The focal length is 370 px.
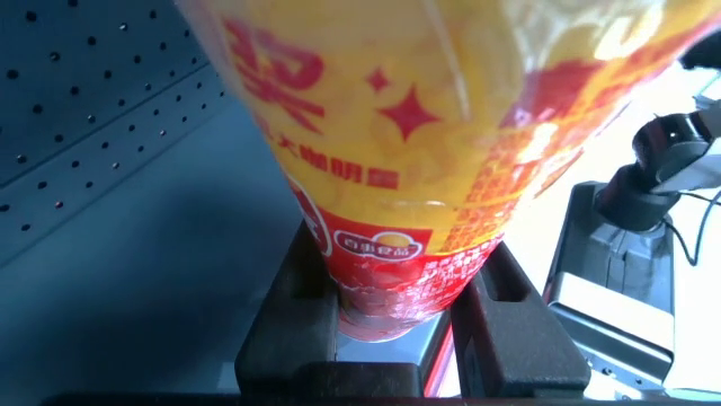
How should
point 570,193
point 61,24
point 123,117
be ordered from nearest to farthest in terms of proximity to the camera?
point 61,24
point 123,117
point 570,193

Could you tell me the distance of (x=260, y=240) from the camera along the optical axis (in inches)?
11.94

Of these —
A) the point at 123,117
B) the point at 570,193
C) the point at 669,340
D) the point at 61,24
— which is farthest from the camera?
the point at 570,193

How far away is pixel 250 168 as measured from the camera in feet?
1.13

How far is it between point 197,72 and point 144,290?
0.633 ft

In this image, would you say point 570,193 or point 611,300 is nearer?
point 611,300

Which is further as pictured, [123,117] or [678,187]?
[678,187]

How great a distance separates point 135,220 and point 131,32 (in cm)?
14.0

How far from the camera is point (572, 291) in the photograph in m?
0.42

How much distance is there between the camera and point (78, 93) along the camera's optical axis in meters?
0.25

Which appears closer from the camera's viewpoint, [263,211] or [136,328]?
[136,328]

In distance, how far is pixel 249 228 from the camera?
0.31 meters

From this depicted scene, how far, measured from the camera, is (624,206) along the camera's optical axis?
458 millimetres

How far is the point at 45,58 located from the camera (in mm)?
225

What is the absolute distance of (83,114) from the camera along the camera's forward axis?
26.2cm

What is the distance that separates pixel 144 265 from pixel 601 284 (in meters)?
0.48

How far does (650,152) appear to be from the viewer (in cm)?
39.7

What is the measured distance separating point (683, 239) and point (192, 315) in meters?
0.57

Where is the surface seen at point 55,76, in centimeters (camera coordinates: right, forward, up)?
(-19.6, 23.5, 8.5)

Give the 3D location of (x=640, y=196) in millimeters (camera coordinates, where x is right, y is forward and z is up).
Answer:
(334, 438, 13)

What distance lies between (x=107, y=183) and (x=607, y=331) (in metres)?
0.51

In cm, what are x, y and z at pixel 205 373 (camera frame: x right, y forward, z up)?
(-10.1, 24.0, -10.8)

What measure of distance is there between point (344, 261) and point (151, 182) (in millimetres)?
303
